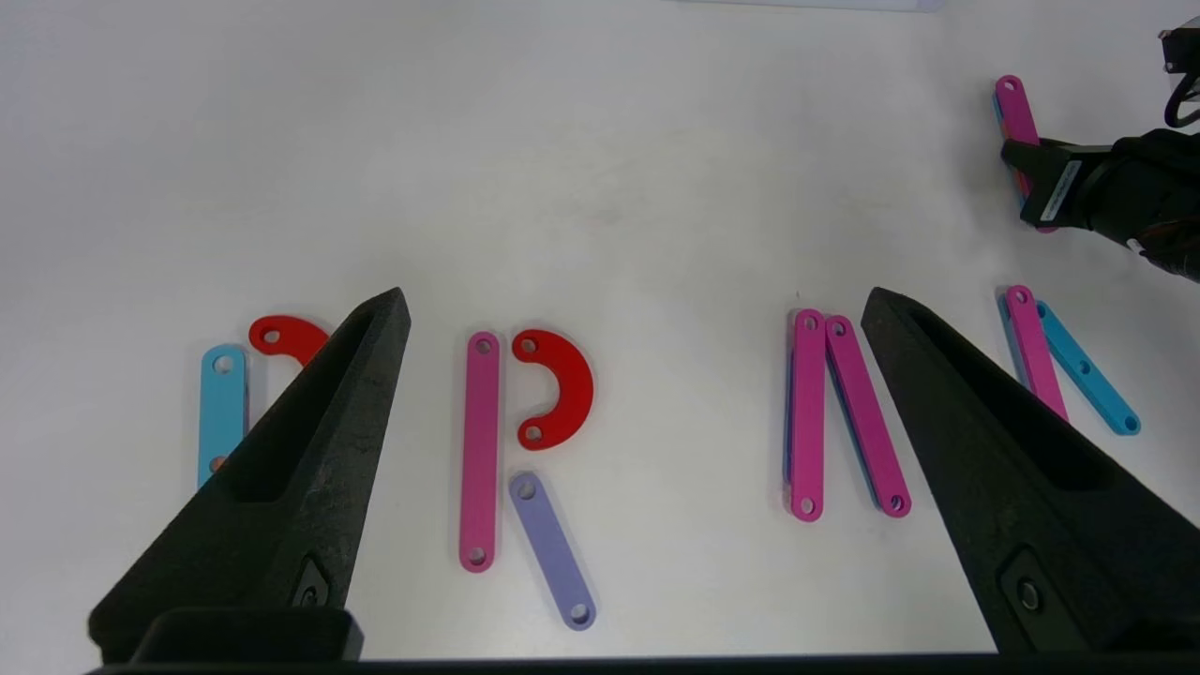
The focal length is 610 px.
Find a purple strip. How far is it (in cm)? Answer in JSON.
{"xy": [544, 531], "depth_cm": 32.7}
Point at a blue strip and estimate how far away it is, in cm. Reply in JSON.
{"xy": [1122, 420], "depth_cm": 41.8}
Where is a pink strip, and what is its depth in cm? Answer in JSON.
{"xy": [481, 427], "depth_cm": 33.2}
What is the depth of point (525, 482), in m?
0.33
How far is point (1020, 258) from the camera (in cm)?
44.5
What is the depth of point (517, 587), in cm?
32.2
